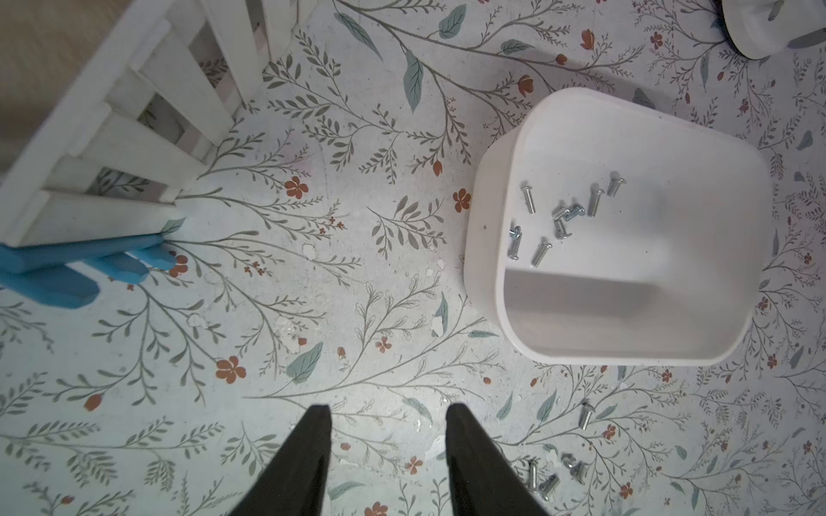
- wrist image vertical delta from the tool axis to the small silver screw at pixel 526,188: up 3 centimeters
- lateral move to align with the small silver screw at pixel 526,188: right 11 centimeters
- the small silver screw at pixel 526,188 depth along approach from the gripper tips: 18 centimeters
